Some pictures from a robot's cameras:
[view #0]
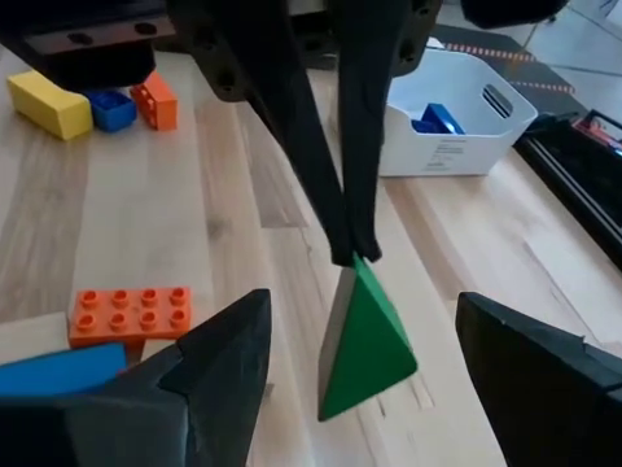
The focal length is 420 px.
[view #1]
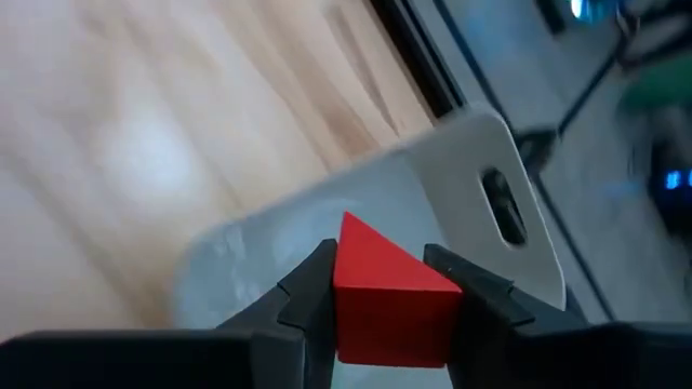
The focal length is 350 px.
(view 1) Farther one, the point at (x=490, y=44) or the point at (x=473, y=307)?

point at (x=490, y=44)

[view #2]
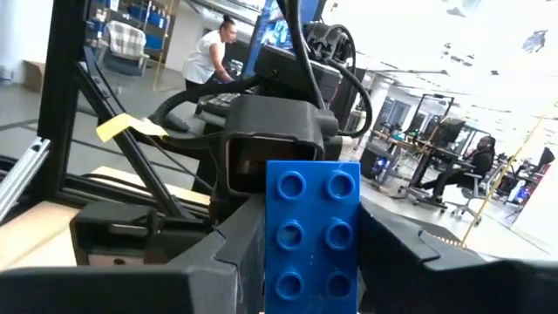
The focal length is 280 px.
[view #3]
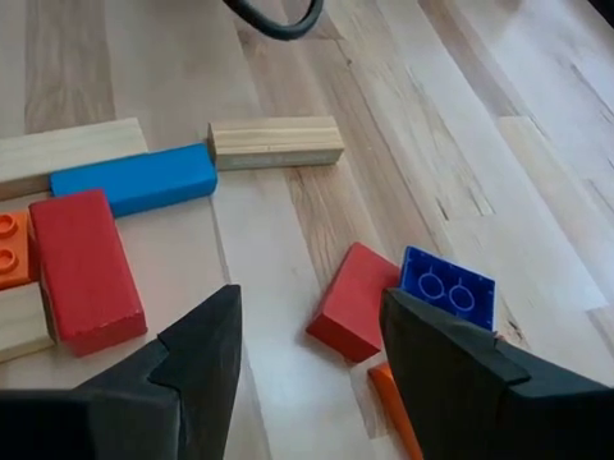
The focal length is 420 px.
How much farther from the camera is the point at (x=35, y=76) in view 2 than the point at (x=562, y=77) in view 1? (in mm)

1439

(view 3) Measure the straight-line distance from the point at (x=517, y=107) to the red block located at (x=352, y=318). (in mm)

249

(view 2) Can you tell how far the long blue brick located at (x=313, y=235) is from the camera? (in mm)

93

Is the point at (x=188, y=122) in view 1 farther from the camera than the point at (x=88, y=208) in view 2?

Yes

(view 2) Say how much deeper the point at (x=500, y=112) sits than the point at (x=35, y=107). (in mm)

1210

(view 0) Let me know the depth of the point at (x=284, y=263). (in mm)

324

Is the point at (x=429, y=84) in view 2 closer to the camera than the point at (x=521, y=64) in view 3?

No

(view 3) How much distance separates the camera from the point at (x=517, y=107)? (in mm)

336

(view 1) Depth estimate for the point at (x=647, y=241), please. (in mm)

2497

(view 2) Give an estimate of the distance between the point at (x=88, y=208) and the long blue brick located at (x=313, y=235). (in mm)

115

